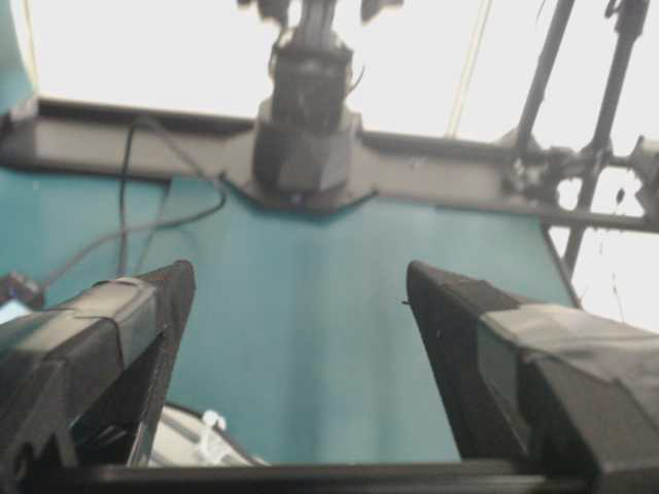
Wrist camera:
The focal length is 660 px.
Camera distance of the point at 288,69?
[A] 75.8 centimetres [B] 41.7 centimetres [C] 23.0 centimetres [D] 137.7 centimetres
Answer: A
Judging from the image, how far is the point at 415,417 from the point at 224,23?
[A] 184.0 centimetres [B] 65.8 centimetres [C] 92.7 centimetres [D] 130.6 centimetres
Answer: C
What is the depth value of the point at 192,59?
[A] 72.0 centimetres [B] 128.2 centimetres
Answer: B
